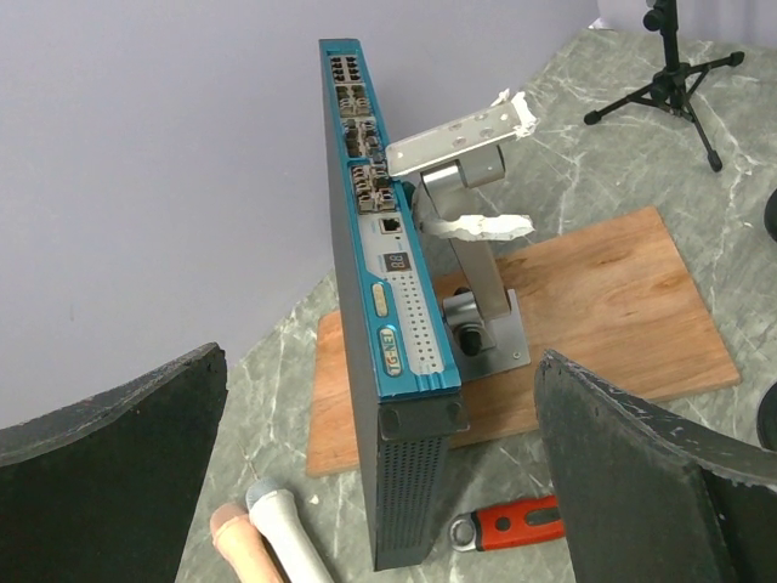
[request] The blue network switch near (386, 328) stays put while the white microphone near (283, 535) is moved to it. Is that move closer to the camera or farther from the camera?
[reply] closer
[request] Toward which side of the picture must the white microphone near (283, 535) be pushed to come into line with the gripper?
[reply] right
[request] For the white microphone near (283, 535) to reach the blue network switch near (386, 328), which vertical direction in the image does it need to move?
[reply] up
